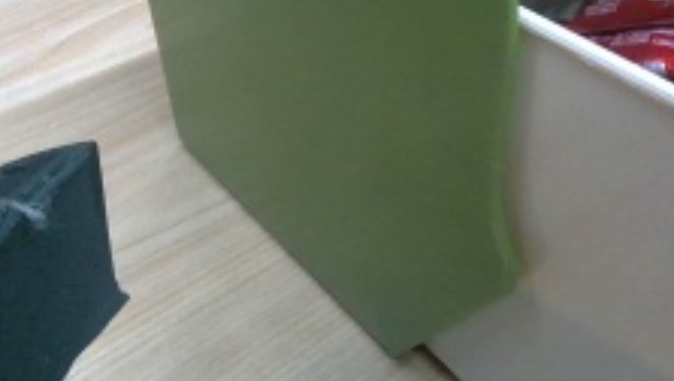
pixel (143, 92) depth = 27.7 centimetres.
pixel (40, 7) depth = 32.5 centimetres.
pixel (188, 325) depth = 19.8 centimetres.
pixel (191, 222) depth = 22.6 centimetres.
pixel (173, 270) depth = 21.2 centimetres.
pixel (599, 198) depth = 9.0 centimetres.
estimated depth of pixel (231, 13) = 16.8 centimetres.
